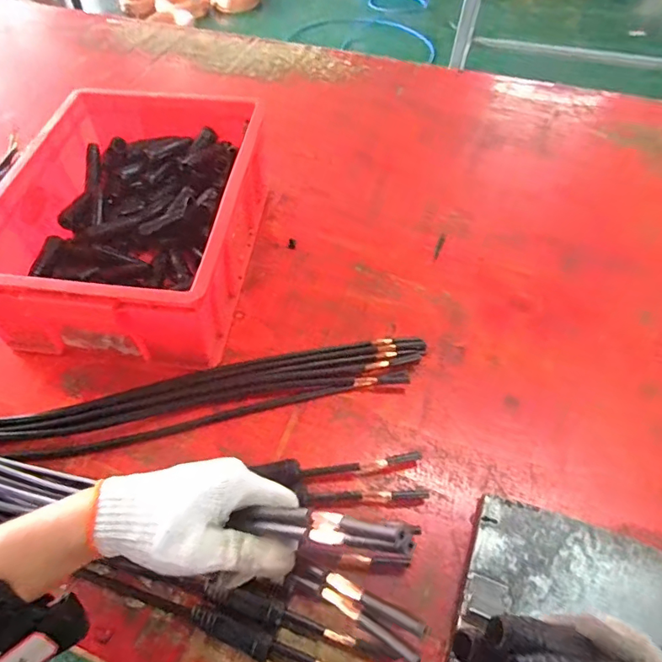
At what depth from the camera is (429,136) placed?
0.923 meters

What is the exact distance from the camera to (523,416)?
59.2cm

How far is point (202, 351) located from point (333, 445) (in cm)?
19.6

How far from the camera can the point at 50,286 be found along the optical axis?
499 mm

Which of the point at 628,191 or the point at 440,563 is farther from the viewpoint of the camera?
the point at 628,191

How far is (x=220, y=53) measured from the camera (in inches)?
42.46

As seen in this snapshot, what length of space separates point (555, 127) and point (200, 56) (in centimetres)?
73.9

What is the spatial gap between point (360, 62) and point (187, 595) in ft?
3.518

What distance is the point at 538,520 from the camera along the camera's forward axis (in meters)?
0.497

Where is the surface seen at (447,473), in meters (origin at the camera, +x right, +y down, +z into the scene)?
(0.129, 0.160, 0.539)

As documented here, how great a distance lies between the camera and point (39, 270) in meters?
0.634

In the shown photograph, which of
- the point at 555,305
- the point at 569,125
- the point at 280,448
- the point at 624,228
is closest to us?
the point at 280,448

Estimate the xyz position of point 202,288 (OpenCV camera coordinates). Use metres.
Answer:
(-0.136, -0.044, 0.501)

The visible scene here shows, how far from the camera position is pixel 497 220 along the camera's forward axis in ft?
2.617

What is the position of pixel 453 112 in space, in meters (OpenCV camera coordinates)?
(0.233, -0.419, 0.978)

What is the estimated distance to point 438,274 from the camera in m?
0.722

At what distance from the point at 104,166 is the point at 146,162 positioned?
0.304 ft

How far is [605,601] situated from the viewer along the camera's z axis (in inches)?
17.85

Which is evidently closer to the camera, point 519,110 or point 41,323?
point 41,323

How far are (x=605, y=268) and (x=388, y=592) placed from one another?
56.4cm

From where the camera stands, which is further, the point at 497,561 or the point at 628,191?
the point at 628,191

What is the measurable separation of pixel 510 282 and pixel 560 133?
1.347 ft

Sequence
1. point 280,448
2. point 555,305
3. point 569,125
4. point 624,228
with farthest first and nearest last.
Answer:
point 569,125 → point 624,228 → point 555,305 → point 280,448
